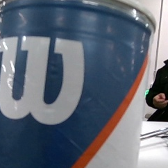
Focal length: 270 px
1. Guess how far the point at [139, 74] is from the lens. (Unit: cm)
10.6
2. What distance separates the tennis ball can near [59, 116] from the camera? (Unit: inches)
3.6
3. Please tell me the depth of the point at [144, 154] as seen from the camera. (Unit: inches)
31.4
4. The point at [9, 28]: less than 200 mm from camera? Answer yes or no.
Yes
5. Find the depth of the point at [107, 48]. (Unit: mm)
97
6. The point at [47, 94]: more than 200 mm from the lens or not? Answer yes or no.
No
